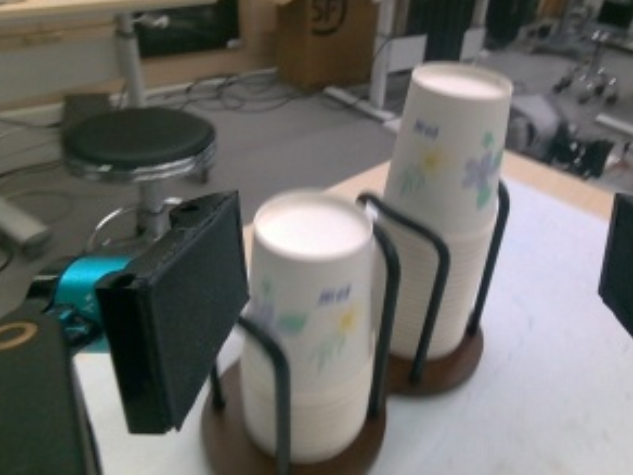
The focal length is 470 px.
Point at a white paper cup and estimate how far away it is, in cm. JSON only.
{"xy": [447, 159], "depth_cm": 24.0}
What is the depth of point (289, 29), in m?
2.441
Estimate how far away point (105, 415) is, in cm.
27.4
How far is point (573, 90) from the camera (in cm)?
300.3
